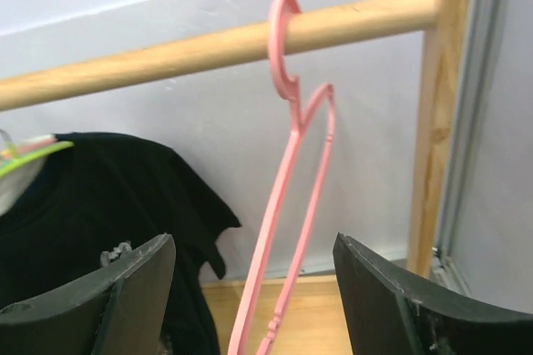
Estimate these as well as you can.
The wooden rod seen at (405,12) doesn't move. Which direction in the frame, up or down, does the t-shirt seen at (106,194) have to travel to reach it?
up
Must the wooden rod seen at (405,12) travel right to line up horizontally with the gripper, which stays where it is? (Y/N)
N
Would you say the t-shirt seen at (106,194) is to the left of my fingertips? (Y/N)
Y
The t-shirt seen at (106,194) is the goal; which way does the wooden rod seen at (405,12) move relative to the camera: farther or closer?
farther
